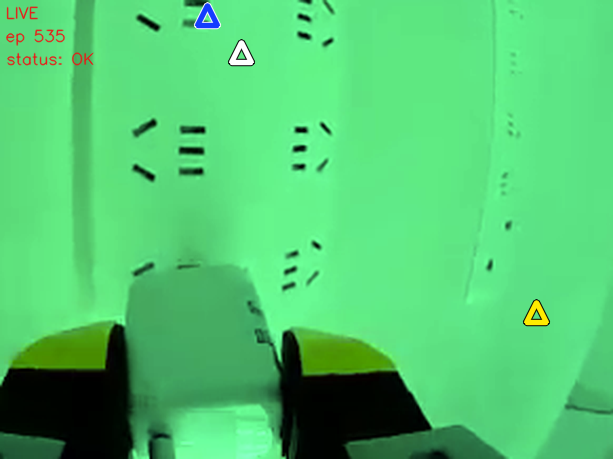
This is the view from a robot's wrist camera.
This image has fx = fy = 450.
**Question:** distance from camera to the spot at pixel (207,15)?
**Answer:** 11.8 cm

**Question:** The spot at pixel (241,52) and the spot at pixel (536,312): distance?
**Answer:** 43.9 cm

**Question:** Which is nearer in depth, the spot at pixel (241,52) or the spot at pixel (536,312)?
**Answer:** the spot at pixel (241,52)

